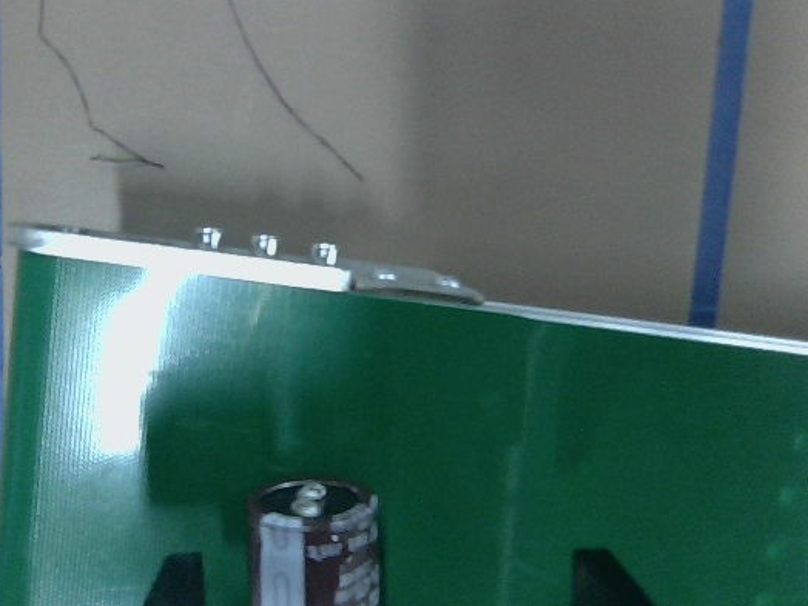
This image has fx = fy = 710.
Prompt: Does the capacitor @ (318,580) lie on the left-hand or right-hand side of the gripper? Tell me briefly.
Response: Hmm, left.

